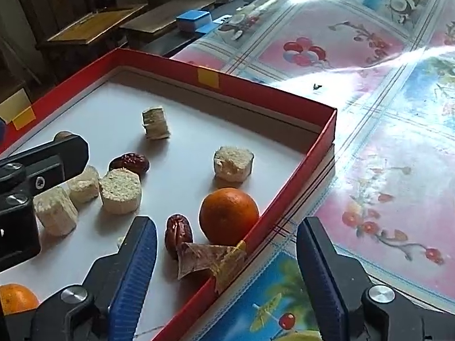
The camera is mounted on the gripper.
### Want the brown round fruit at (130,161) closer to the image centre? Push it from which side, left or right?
Left.

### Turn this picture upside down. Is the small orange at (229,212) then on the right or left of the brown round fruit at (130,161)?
Left.

